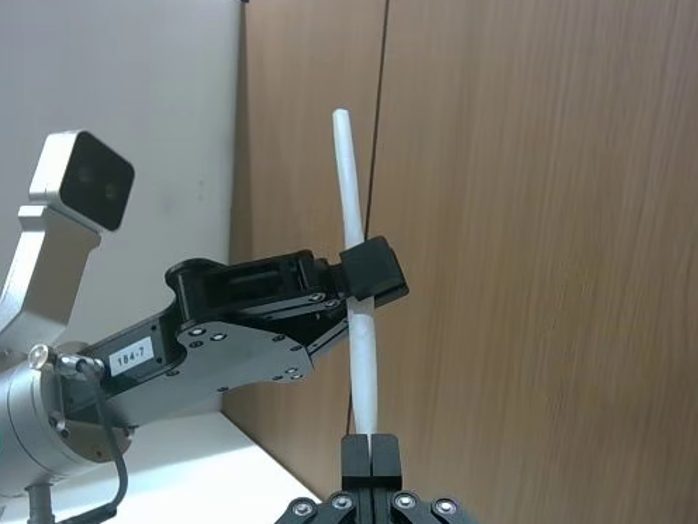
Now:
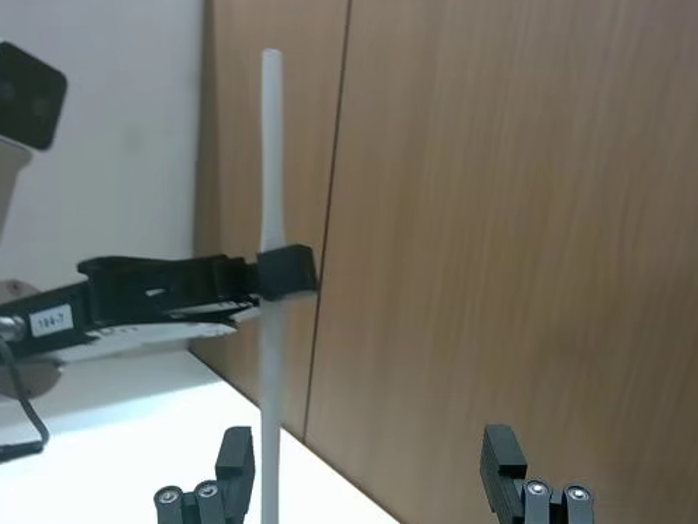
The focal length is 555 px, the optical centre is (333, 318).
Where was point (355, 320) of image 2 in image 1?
[395, 384]
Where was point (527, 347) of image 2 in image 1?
[583, 417]
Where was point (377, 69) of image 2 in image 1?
[411, 131]
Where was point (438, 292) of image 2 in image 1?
[483, 356]
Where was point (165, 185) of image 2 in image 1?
[201, 247]
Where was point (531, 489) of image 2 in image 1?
on the gripper
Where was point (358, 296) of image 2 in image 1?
[397, 360]
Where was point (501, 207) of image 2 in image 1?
[548, 269]
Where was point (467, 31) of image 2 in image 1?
[503, 91]
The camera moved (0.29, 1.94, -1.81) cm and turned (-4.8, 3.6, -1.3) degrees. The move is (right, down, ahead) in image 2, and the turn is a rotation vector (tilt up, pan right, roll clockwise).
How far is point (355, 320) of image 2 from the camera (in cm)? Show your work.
In image 1: (395, 384)
Lens distortion: small
With the camera's turn undone = (395, 384) rotated by (4.8, -3.6, 1.3) degrees = (359, 338)
Parallax in y = 338 − 320 = 18 px
Pixels from centre = 338 − 318 = 20 px
Depth = (focal length × move down − pixels from centre × move ahead) / parallax = (555 × 1.94 − 20 × (-1.81)) / 18 = (1076.7 − (-36.2)) / 18 = 1112.9 / 18 = 61.8 cm
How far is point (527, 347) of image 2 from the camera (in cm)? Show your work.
In image 1: (583, 417)
Lens distortion: small
With the camera's turn undone = (583, 417) rotated by (4.8, -3.6, 1.3) degrees = (538, 373)
Parallax in y = 373 − 347 = 26 px
Pixels from centre = 373 − 318 = 55 px
Depth = (focal length × move down − pixels from centre × move ahead) / parallax = (555 × 1.94 − 55 × (-1.81)) / 26 = (1076.7 − (-99.55)) / 26 = 1176.25 / 26 = 45.2 cm
